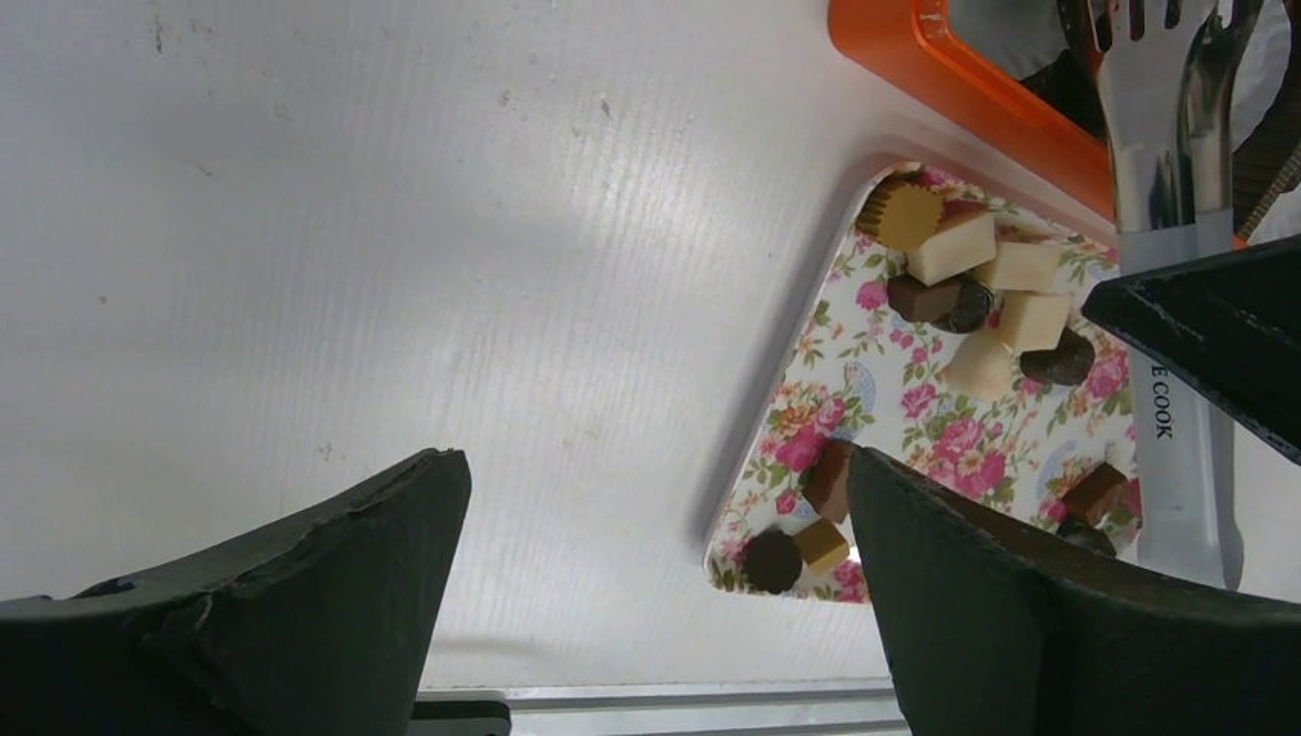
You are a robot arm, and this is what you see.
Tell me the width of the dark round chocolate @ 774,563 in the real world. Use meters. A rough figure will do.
0.03m.
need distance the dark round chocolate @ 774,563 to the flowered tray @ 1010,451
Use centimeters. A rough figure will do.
15cm.
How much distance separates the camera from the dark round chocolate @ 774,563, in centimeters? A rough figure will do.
33cm.
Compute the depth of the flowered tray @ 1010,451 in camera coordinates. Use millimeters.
366mm.
